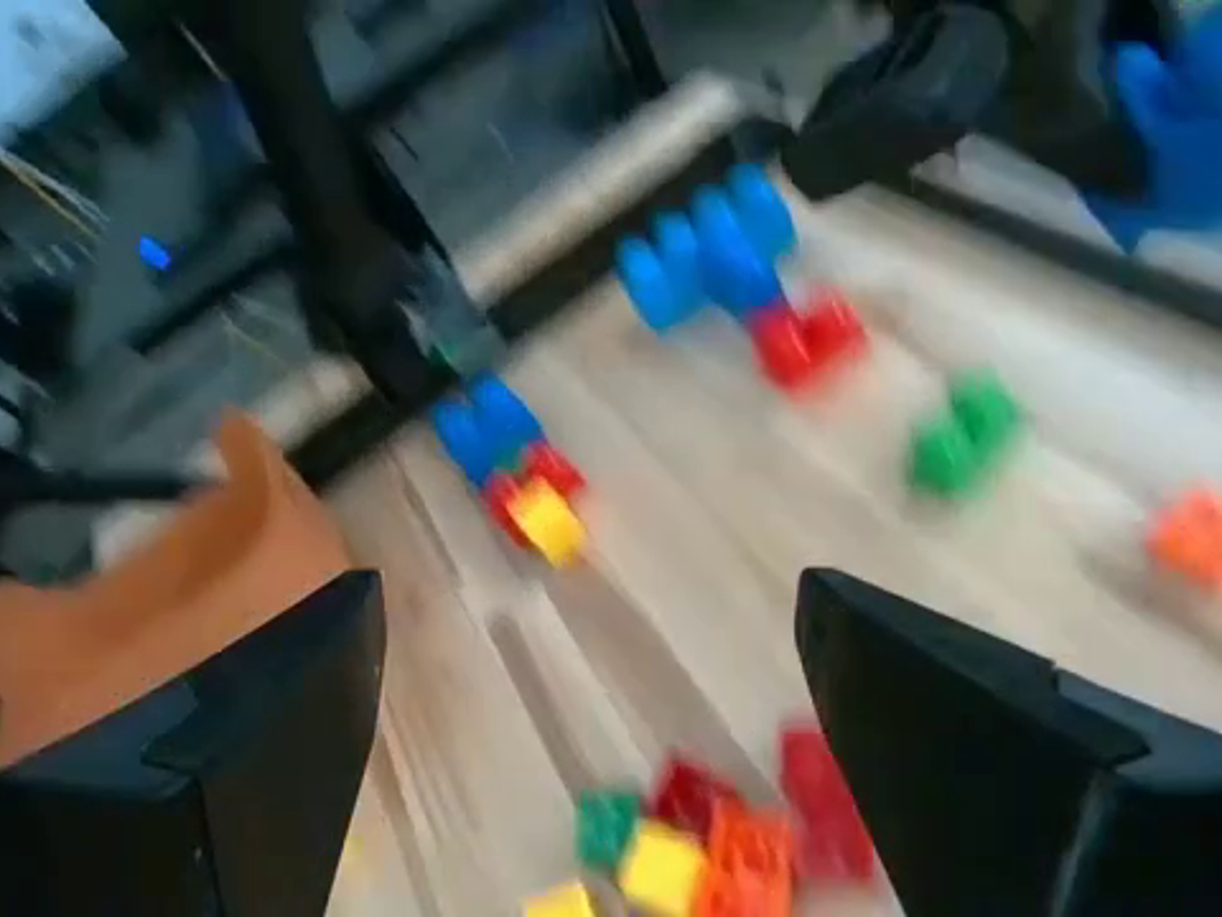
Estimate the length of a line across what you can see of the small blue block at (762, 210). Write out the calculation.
True size ≈ 7.0 cm
Opposite edges: (741, 167), (784, 254)
Apparent size = √((784 − 741)² + (254 − 167)²) = 97 px
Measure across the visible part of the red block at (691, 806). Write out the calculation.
True size ≈ 3.0 cm
Opposite edges: (680, 828), (710, 769)
Apparent size = √((710 − 680)² + (828 − 769)²) = 66 px
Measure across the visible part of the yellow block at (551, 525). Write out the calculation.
True size ≈ 5.4 cm
Opposite edges: (521, 492), (577, 554)
Apparent size = √((577 − 521)² + (554 − 492)²) = 84 px
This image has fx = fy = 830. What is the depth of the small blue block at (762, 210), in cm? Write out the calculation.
Distance from the camera = focal length × true size / apparent size = 830 × 7.0 / 97 = 59.9 cm
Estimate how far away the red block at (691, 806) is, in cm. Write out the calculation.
Distance from the camera = focal length × true size / apparent size = 830 × 3.0 / 66 = 37.7 cm
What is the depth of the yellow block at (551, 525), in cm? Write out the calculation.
Distance from the camera = focal length × true size / apparent size = 830 × 5.4 / 84 = 53.4 cm
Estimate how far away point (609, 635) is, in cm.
48.1
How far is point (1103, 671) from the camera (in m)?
0.353
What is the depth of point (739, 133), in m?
0.710
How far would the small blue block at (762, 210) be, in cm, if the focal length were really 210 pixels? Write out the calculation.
Distance from the camera = focal length × true size / apparent size = 210 × 7.0 / 97 = 15.2 cm
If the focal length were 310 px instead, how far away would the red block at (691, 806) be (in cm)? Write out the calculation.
Distance from the camera = focal length × true size / apparent size = 310 × 3.0 / 66 = 14.1 cm
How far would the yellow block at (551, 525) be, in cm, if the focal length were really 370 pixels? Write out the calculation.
Distance from the camera = focal length × true size / apparent size = 370 × 5.4 / 84 = 23.8 cm
